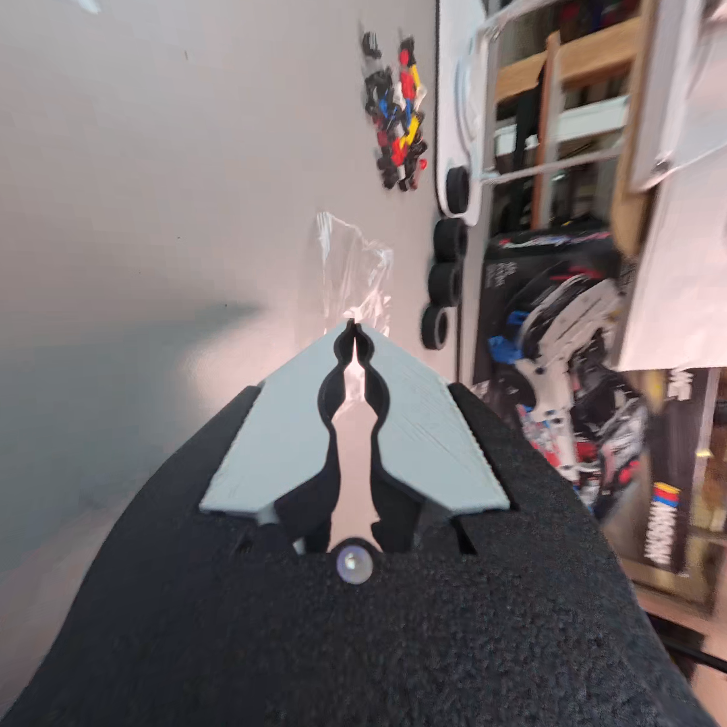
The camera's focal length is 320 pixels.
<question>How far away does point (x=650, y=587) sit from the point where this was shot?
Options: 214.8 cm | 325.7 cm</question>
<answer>325.7 cm</answer>
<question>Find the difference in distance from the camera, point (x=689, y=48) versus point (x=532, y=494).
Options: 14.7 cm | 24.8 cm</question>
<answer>14.7 cm</answer>
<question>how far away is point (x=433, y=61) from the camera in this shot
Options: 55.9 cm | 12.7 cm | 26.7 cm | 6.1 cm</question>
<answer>26.7 cm</answer>
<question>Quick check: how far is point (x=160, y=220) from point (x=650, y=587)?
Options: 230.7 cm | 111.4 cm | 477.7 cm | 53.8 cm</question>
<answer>477.7 cm</answer>
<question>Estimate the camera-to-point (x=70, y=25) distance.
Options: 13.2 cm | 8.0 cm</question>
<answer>8.0 cm</answer>
